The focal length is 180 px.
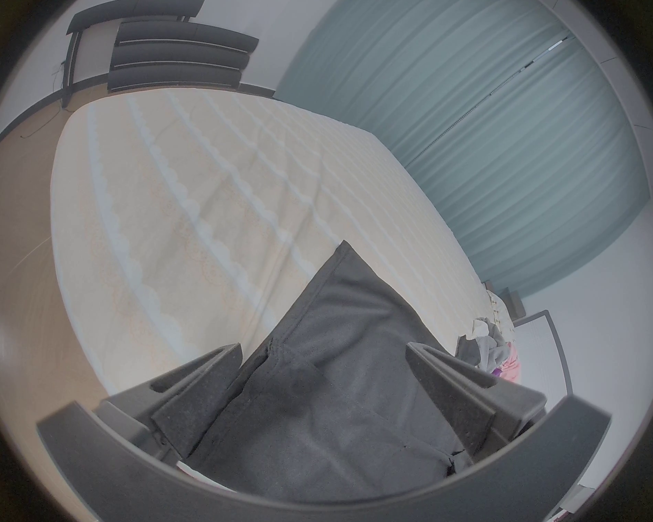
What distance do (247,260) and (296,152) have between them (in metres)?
0.273

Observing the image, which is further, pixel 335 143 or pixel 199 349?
pixel 335 143

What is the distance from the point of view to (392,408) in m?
0.175

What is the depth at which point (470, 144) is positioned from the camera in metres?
0.965

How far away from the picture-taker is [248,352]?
0.135m

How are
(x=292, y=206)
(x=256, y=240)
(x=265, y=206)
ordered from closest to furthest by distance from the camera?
1. (x=256, y=240)
2. (x=265, y=206)
3. (x=292, y=206)

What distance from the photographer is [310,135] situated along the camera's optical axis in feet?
1.378

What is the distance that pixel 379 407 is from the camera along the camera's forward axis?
0.167 m

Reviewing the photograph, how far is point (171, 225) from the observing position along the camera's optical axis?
13.6 cm

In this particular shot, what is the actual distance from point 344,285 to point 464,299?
633 millimetres

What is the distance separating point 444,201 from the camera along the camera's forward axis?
127.3 centimetres

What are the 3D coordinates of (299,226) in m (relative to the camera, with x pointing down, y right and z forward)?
(-0.047, -0.036, 0.238)

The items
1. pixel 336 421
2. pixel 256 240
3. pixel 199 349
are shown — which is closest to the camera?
pixel 199 349

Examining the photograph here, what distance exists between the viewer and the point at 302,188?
27.9 centimetres

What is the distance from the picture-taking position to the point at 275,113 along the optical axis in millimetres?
376

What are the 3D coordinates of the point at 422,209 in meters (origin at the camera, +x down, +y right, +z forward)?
(-0.243, 0.447, 0.762)

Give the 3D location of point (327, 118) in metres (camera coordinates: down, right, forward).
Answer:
(-0.610, 0.006, 0.642)

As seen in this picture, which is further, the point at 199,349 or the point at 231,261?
the point at 231,261

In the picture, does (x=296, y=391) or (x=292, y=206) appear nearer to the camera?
(x=296, y=391)

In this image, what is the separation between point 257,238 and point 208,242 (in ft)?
0.178

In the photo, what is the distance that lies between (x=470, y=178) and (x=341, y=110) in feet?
4.066

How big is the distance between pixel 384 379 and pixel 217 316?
20.2 centimetres

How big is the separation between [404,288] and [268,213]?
27.9 cm
